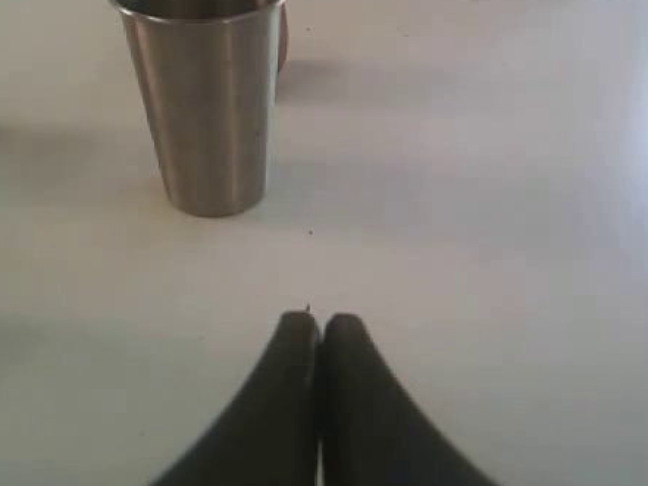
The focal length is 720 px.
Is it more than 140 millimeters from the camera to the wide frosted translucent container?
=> No wide frosted translucent container in view, so I can't say.
